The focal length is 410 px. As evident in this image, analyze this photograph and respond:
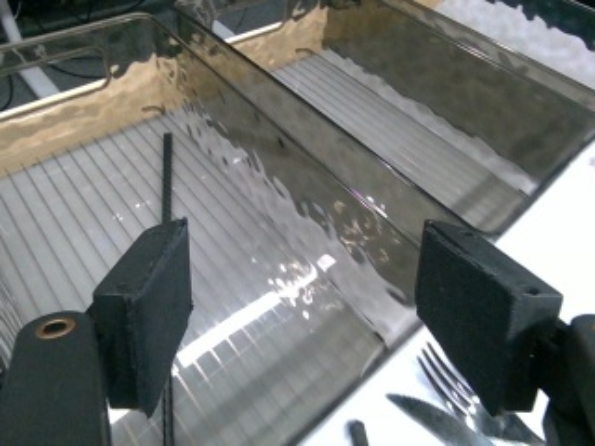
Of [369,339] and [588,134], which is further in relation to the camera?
[588,134]

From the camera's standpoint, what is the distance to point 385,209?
22.1 cm

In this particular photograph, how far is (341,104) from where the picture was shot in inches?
14.22

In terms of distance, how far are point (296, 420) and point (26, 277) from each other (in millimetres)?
166

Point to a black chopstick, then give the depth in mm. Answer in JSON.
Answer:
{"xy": [166, 175], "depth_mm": 276}

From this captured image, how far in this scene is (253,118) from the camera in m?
0.226

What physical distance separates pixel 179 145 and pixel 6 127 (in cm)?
11.2

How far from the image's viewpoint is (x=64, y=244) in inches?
9.14

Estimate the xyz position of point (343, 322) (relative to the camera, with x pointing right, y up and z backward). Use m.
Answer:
(0.026, -0.057, -0.232)

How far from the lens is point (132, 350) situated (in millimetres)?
67

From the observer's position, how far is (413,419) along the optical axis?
20.7 cm

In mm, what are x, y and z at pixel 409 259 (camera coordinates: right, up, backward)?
(50, -16, -185)

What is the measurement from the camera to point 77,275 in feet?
0.727

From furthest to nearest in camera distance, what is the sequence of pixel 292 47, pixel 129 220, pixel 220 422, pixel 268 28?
pixel 292 47 → pixel 268 28 → pixel 129 220 → pixel 220 422

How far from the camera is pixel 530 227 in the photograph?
0.998ft

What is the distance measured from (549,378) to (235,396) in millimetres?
160

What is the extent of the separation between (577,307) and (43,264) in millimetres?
329

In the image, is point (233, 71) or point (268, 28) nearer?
point (233, 71)
